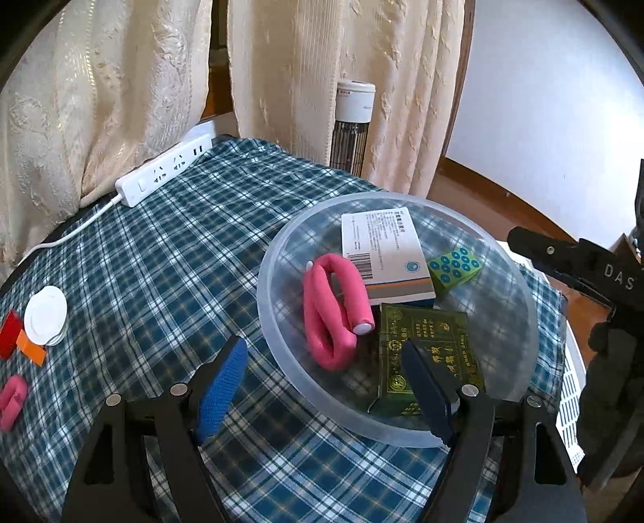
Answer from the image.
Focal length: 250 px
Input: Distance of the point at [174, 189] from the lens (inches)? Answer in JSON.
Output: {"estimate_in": 11.5}
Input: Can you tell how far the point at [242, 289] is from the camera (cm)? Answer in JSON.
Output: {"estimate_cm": 18.9}
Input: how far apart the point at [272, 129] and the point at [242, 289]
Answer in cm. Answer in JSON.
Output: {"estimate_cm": 43.2}
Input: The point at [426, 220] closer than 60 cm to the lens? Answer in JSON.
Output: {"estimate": true}
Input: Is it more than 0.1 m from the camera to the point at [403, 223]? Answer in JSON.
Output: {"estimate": true}
